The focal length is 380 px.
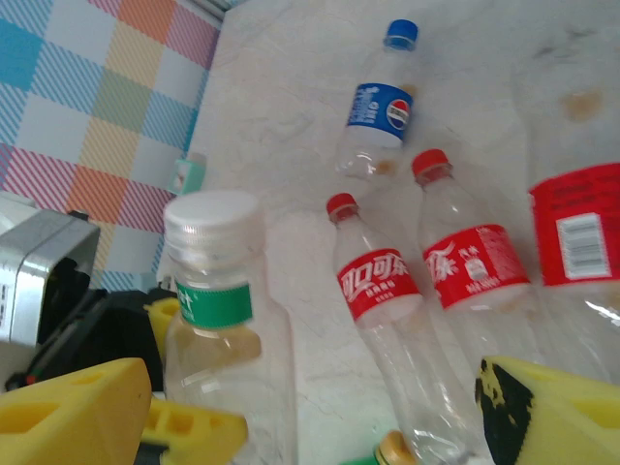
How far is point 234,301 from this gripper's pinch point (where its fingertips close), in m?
0.07

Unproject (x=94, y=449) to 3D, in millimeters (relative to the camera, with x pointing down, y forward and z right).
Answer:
(41, 72, -40)

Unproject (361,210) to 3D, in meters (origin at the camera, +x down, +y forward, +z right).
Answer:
(-0.024, 0.402, 0.059)

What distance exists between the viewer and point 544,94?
0.30 metres

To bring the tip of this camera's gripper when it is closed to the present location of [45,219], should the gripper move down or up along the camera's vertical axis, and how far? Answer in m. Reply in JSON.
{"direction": "up", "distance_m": 0.041}

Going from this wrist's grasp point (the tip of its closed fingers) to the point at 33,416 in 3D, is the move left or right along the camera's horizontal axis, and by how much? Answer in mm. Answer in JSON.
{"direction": "left", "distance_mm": 53}

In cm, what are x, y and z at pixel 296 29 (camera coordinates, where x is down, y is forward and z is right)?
(-29.7, 54.9, -1.2)

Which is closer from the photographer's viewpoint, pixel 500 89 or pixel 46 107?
pixel 500 89

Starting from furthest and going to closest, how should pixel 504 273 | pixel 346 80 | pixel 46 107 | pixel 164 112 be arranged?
pixel 164 112, pixel 46 107, pixel 346 80, pixel 504 273

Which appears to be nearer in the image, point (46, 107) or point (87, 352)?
point (87, 352)

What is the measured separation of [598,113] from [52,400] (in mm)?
348

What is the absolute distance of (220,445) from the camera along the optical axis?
0.16 metres

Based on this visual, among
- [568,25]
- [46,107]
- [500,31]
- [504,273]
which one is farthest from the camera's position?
[46,107]

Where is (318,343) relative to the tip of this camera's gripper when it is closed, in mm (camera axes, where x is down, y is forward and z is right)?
(83, 316, 12)

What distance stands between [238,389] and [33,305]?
0.09m

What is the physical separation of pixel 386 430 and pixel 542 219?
22.4 cm

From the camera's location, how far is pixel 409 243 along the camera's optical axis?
1.170 ft

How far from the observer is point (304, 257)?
448 millimetres

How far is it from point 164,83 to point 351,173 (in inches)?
19.29

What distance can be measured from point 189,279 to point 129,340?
92 millimetres

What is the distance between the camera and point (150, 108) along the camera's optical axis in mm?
711

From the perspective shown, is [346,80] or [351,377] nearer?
[351,377]

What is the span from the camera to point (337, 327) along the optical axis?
395 millimetres

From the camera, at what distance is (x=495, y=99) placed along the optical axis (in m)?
0.33

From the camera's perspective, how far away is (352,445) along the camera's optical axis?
0.36 meters

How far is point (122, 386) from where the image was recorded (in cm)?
8.2
